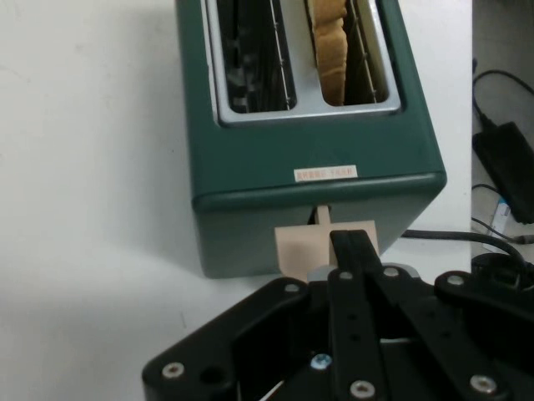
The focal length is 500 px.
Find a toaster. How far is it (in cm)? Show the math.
Pixel: (275, 152)
Edges: (187, 140), (429, 120)
Size in the image = √((429 − 187)² + (140 − 120)²) = 243 px
Actual size ≈ 12.1 cm
Depth = focal length × actual size / size in the image = 500 × 12.1 / 243 = 24.9 cm
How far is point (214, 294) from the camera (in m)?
0.372
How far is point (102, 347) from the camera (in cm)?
35.4
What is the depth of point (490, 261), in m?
0.820
